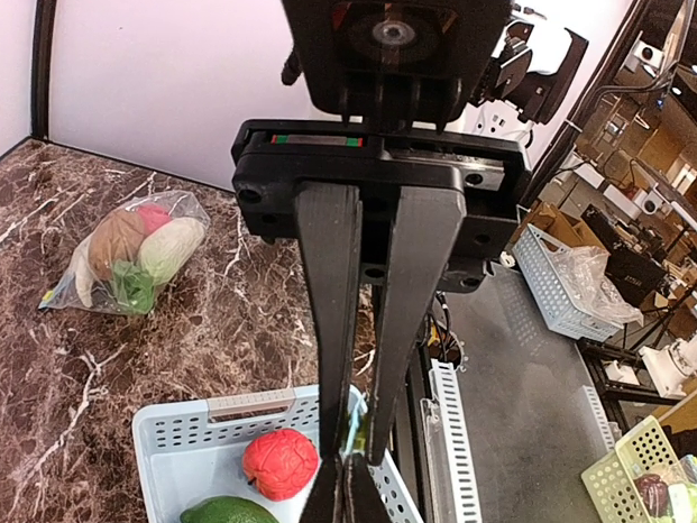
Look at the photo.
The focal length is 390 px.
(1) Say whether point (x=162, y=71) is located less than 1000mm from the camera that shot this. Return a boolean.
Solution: true
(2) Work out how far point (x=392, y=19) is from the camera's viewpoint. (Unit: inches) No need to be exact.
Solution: Estimated at 2in.
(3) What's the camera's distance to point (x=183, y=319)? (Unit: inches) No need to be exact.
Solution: The camera is 17in from point (x=183, y=319).
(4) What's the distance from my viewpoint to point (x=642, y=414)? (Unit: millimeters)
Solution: Approximately 652mm.
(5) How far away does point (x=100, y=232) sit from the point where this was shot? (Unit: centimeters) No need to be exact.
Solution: Roughly 34cm.
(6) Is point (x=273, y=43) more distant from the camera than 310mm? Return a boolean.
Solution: true
